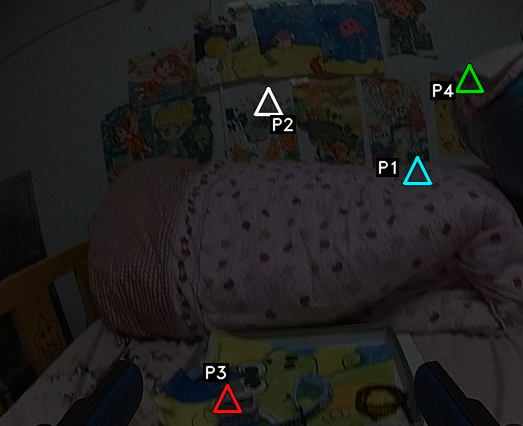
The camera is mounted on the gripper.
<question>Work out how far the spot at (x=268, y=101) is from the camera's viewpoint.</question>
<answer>1221 mm</answer>
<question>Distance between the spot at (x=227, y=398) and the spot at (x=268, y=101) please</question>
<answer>1076 mm</answer>
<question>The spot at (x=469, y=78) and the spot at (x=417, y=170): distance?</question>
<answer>263 mm</answer>
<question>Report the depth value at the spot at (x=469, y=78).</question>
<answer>586 mm</answer>
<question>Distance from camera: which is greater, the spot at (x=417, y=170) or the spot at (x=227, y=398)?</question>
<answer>the spot at (x=417, y=170)</answer>
